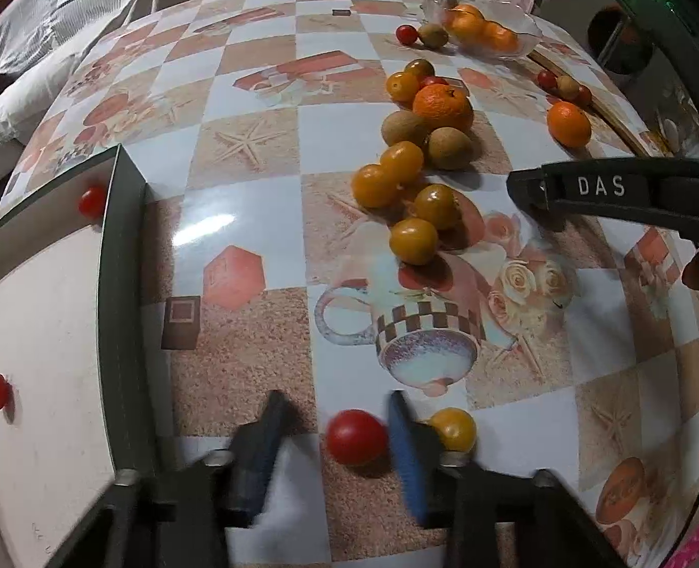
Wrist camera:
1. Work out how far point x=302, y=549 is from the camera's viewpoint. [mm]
97 millimetres.
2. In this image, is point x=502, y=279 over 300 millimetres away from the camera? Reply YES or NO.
NO.
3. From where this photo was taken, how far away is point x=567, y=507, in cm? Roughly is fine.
5 centimetres.
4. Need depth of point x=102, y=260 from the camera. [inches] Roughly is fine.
4 inches.
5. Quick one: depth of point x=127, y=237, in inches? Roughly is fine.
5 inches.
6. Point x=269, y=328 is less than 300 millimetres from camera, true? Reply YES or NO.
YES.
